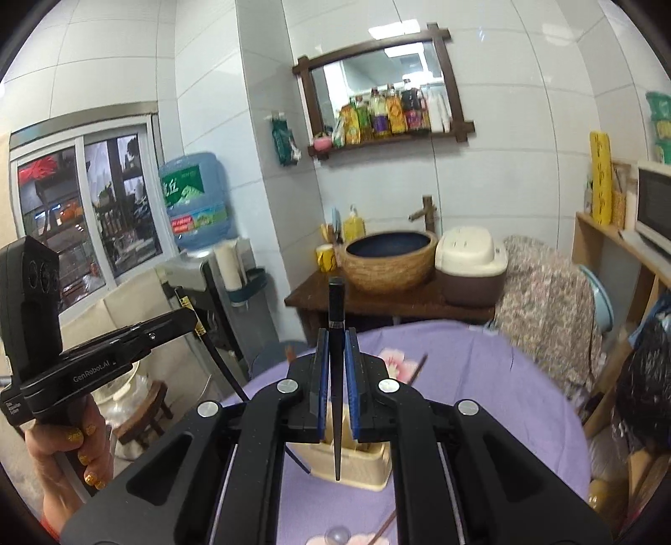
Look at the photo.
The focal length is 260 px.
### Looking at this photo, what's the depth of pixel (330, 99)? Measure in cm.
107.1 centimetres

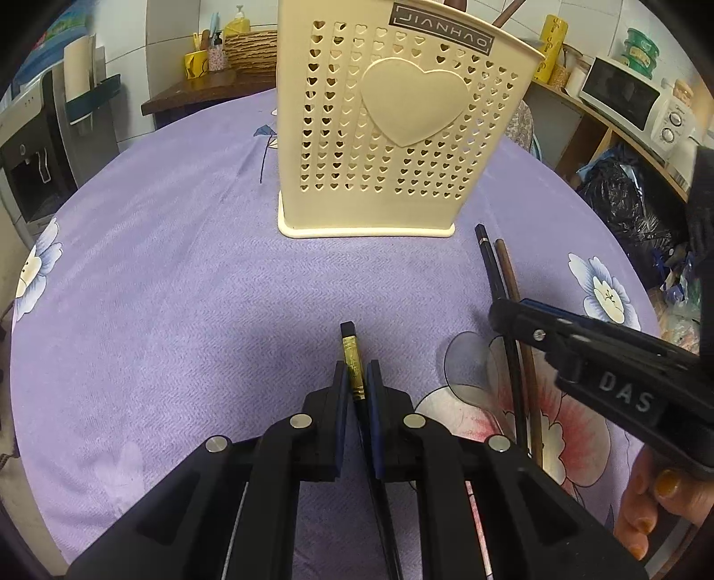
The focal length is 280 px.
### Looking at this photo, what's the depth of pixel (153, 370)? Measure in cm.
10.9 centimetres

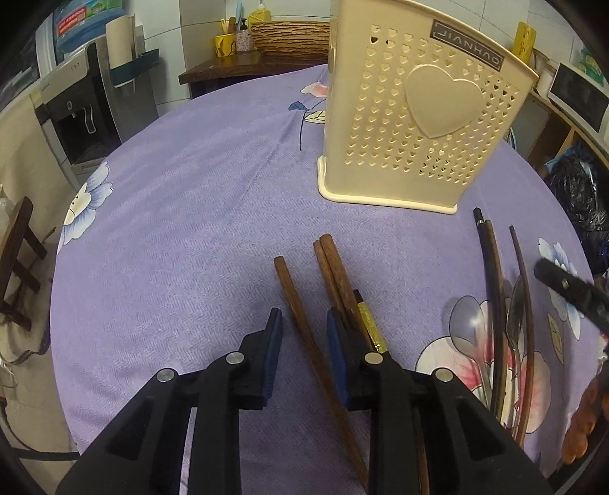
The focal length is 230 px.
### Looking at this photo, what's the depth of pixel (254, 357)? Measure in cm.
8.0 centimetres

